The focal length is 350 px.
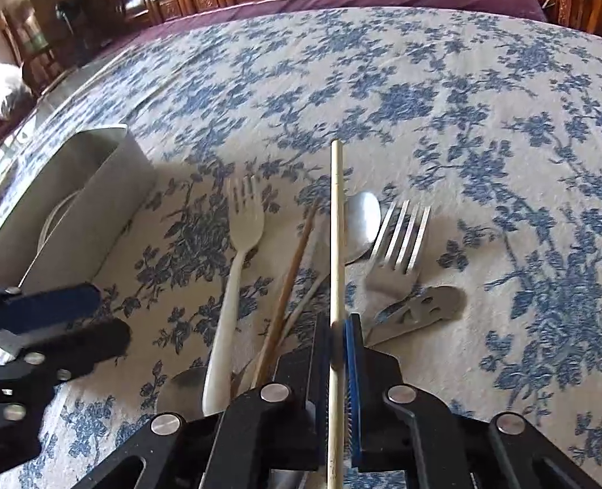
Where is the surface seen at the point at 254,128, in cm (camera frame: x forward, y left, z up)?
(29.6, 4.3, 10.2)

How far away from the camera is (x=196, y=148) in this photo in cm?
30.1

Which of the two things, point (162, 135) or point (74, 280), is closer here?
point (74, 280)

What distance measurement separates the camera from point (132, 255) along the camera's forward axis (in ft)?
0.796

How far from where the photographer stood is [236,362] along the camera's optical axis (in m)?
0.174

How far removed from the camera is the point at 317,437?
2.74 inches

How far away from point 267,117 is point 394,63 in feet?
0.476

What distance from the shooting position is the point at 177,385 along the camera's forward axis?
0.174m

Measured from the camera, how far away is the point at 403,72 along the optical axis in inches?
11.83

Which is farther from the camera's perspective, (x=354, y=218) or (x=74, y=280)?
(x=74, y=280)

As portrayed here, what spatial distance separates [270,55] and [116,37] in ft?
5.488

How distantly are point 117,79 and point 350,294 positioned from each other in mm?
626

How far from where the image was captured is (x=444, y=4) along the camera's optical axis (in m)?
0.677

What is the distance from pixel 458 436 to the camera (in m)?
0.061

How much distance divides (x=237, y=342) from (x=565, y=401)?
0.558ft

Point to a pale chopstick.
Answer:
(336, 254)

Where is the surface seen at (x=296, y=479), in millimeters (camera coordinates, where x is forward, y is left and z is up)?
(132, 5, -106)

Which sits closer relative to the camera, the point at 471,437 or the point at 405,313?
the point at 471,437
